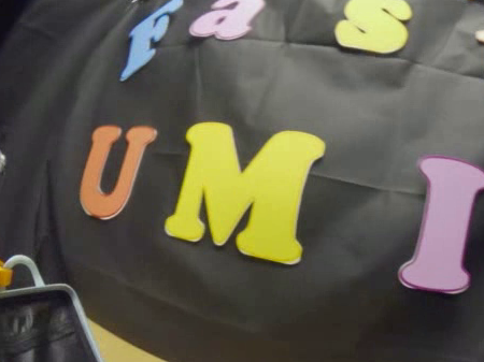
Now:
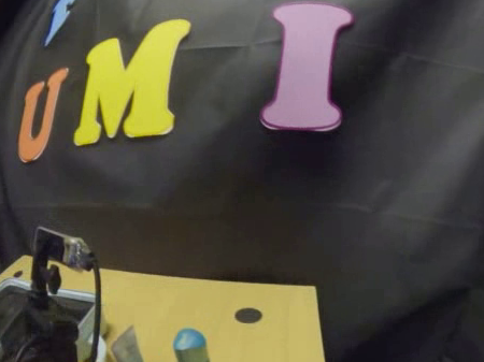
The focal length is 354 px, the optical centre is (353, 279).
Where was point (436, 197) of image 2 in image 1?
out of view
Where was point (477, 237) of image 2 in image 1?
out of view
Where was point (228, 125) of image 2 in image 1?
[363, 275]
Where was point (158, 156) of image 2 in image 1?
[276, 284]
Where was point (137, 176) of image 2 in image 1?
[245, 296]
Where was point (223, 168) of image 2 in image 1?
[345, 311]
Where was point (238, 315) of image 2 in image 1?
out of view
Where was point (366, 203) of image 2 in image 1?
[472, 357]
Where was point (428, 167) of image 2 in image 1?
out of view
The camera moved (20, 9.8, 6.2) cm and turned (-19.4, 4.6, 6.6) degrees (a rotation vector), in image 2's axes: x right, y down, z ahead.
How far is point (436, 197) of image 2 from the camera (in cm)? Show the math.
In image 1: out of view, so can't triangulate
Estimated depth: about 79.6 cm
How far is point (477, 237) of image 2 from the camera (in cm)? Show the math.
In image 1: out of view, so can't triangulate
Estimated depth: about 86.0 cm
